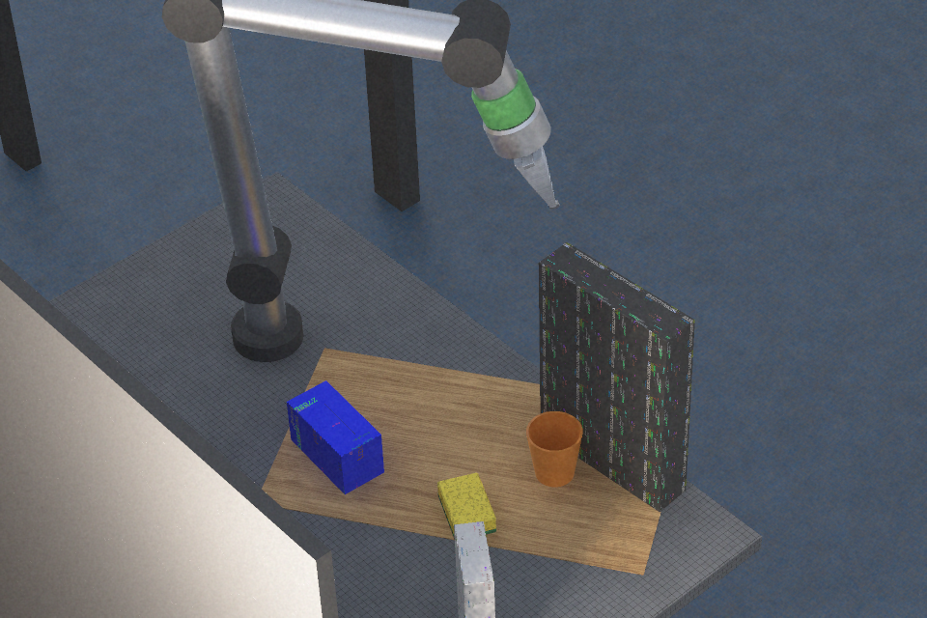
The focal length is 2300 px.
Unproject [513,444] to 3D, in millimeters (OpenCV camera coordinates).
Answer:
(68, 185, 3135)

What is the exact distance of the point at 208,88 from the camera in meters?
2.96

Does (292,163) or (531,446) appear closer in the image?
(531,446)

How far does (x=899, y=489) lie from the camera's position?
164.59 inches

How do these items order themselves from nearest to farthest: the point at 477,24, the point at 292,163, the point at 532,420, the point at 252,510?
the point at 252,510
the point at 477,24
the point at 532,420
the point at 292,163

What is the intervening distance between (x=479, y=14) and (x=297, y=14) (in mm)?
226

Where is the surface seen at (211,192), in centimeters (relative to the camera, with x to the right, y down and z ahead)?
(-53.0, -24.5, 484.7)

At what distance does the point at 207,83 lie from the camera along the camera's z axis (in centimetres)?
295.4

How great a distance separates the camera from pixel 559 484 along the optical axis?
120.95 inches

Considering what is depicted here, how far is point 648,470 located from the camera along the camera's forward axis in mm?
3004

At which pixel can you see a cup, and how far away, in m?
[554,446], 3.098 m

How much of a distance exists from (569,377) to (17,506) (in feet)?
2.43

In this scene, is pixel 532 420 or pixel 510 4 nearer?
pixel 532 420

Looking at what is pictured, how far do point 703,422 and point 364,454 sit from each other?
139.1cm

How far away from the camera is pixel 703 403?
4.35 m

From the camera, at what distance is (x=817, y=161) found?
4860 mm

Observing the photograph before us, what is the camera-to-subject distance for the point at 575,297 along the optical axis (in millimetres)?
2916

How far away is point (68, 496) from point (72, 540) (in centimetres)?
9.3
